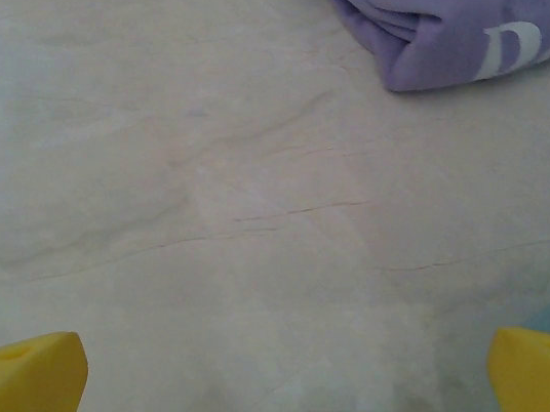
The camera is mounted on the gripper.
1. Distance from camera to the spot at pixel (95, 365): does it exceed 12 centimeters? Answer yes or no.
yes
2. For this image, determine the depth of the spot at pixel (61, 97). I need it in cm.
around 23.5 centimeters
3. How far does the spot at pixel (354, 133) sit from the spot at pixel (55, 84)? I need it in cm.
around 17.9 centimeters
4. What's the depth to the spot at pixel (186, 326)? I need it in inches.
around 6.5 inches
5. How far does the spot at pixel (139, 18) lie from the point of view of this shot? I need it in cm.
around 26.3 centimeters
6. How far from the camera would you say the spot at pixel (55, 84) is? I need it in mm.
around 240 millimeters
